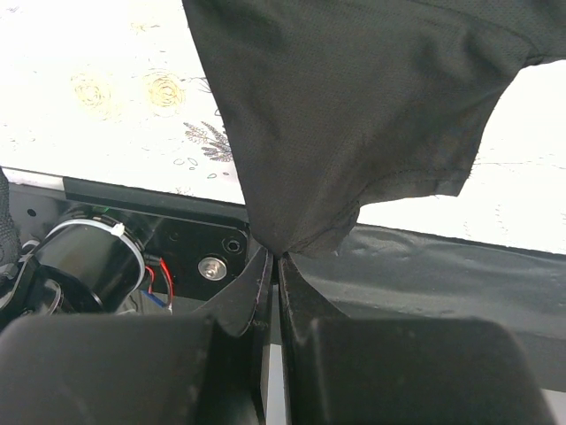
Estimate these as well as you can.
| the spot at pixel (49, 410) depth value | 1.1 inches |
| distance from the spot at pixel (482, 48) to the spot at pixel (112, 76) | 7.4 inches |
| depth order the spot at pixel (424, 222) vs the spot at pixel (482, 48) - farther | The spot at pixel (424, 222) |
| the spot at pixel (149, 114) observed depth | 7.7 inches |
| farther target (the spot at pixel (538, 75), the spot at pixel (18, 220)) | The spot at pixel (18, 220) |
| the spot at pixel (112, 76) z-depth | 7.4 inches |
